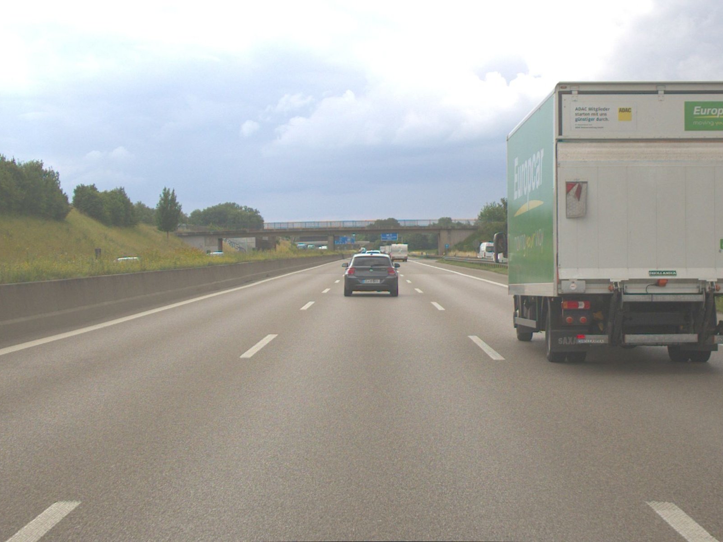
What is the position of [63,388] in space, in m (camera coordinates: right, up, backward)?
(-3.19, -1.25, -16.66)

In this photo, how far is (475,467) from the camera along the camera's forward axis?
1077cm

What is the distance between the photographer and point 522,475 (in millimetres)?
10422

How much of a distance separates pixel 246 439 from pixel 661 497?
396 centimetres

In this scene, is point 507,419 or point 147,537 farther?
point 507,419

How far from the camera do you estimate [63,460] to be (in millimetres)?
11053

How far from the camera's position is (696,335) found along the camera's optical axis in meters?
17.9

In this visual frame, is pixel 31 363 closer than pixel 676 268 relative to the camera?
No

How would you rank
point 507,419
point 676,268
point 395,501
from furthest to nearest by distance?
point 676,268 → point 507,419 → point 395,501

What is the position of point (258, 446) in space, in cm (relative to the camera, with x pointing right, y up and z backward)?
(-79, -134, -1197)

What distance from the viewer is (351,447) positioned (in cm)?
1187

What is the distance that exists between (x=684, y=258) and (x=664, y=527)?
908 cm

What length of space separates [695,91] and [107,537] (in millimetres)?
10959

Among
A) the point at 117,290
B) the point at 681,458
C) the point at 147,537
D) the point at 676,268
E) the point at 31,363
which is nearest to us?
the point at 147,537

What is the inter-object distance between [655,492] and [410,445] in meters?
2.71

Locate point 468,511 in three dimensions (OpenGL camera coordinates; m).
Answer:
(0.63, -1.39, -9.00)

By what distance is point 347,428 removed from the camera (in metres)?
13.1

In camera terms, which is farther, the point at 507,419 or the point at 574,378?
the point at 574,378

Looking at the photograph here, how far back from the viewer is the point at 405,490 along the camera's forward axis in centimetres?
972

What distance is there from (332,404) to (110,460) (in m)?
4.22

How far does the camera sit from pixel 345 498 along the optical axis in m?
9.42

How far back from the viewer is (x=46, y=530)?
27.6 feet

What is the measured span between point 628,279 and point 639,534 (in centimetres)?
908
